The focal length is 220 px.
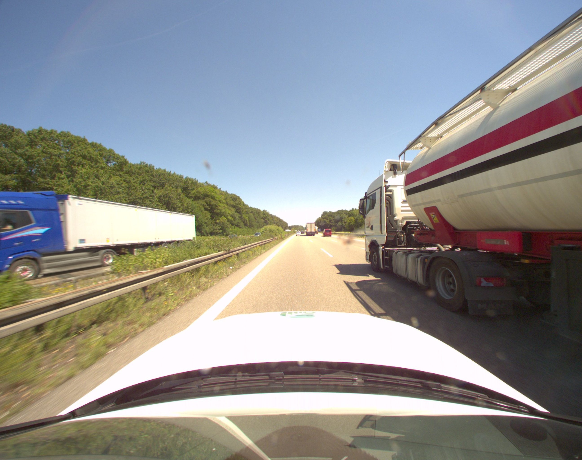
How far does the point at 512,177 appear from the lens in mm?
2855

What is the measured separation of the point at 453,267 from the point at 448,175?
1661 millimetres

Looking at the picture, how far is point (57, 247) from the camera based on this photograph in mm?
10505

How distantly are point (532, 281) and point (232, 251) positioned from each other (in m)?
10.0

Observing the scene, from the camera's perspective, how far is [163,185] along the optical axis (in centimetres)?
6661

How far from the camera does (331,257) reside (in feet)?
40.3

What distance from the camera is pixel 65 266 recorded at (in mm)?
10850

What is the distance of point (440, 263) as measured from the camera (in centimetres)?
429

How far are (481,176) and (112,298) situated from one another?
21.3ft

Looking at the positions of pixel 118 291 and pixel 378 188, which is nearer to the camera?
pixel 118 291

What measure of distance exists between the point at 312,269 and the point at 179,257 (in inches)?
187

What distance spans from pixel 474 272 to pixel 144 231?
1938cm

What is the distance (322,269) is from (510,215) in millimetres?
5969

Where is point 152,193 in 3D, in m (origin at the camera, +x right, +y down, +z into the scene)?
(-31.42, -7.77, 48.10)

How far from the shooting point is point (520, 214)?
3047 millimetres

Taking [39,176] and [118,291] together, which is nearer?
[118,291]

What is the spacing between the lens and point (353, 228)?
77057 millimetres

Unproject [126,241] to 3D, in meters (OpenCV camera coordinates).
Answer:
(-11.44, 0.87, 14.73)

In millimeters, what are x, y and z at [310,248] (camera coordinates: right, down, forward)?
(1290, 1655, 18428)

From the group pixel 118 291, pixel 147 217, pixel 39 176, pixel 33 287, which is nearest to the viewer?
pixel 33 287

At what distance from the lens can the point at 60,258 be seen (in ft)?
34.6

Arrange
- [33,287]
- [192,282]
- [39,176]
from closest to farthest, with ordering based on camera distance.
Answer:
1. [33,287]
2. [192,282]
3. [39,176]
